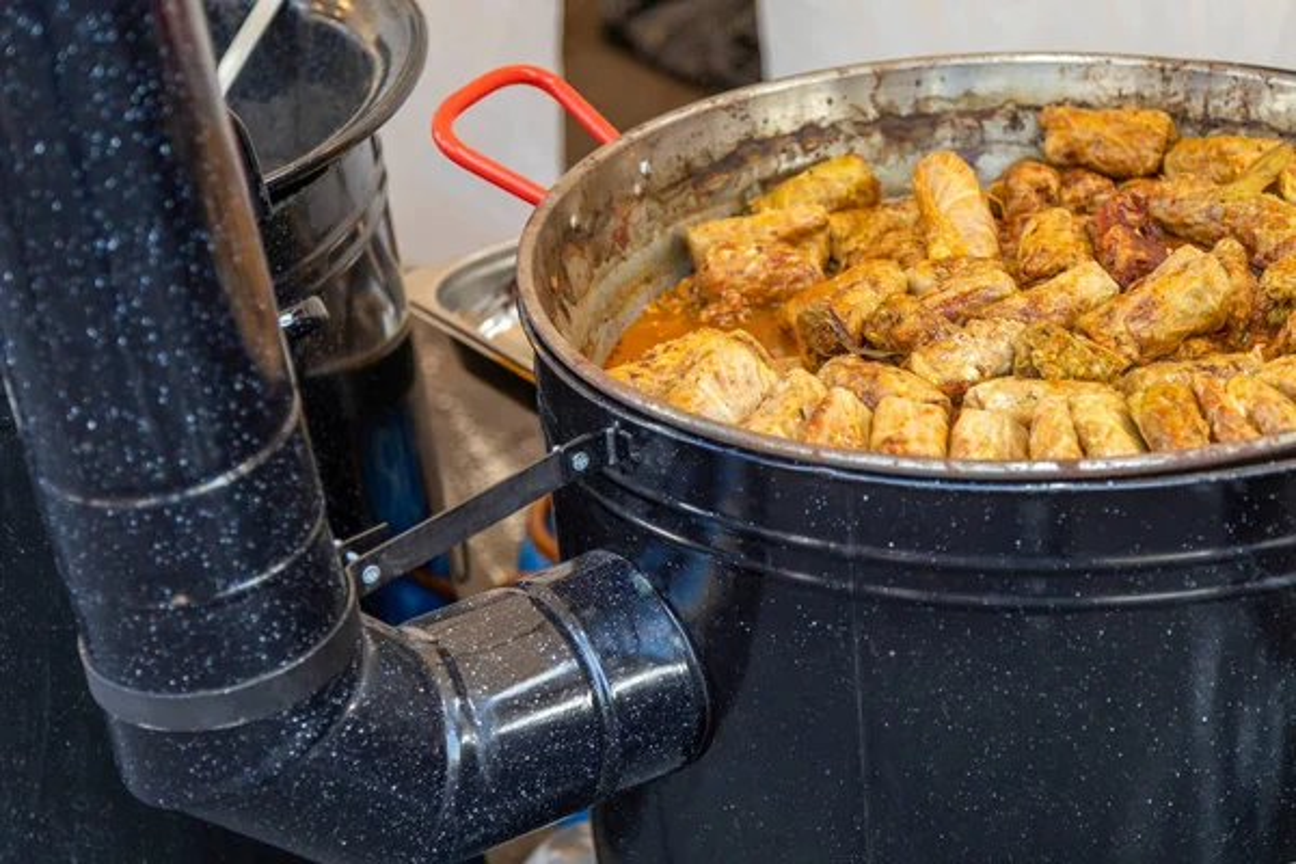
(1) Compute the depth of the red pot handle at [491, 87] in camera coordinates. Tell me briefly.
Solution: The camera is 1.67 meters from the red pot handle at [491, 87].
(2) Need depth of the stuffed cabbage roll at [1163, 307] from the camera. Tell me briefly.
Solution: 1.49 meters from the camera.
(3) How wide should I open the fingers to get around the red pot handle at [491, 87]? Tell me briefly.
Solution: About 0.11 meters.
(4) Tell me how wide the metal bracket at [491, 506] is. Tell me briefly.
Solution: About 0.02 meters, judging by the image.
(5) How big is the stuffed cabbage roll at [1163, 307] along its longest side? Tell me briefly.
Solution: That's around 0.09 meters.
